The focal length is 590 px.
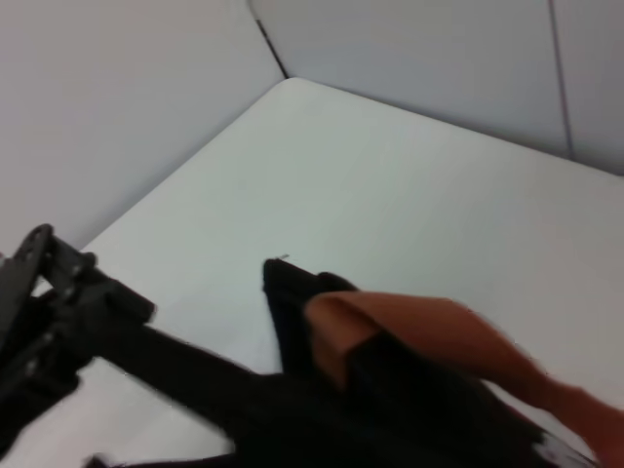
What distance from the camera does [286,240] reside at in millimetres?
545

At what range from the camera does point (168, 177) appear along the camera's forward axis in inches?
28.10

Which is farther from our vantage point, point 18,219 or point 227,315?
point 18,219

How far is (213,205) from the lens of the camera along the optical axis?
63.5 centimetres

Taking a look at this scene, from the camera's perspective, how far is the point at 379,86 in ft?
2.015

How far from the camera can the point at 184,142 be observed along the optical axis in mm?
724

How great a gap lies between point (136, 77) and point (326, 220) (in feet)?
0.948

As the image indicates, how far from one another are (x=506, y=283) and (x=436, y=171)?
0.142 metres

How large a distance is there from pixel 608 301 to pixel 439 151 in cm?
21.2

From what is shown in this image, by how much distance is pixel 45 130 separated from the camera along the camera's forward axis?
62.4 cm

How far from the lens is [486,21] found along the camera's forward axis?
17.35 inches

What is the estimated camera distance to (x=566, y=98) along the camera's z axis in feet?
1.431

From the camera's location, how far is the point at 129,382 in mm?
516

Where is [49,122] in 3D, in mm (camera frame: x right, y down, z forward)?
(-282, -119, 623)

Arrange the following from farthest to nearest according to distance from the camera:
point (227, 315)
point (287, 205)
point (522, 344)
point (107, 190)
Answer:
point (107, 190) > point (287, 205) > point (227, 315) > point (522, 344)

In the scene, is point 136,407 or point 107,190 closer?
point 136,407

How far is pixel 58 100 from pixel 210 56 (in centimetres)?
17.8

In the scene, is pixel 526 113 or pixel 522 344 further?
pixel 526 113

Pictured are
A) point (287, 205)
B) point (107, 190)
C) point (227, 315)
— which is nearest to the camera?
point (227, 315)

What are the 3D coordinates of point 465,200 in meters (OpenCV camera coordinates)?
(0.121, -0.029, 0.485)

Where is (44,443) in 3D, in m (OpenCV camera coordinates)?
(-0.235, 0.178, 0.511)

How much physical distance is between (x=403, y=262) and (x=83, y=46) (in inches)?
15.92

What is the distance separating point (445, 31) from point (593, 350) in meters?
0.270
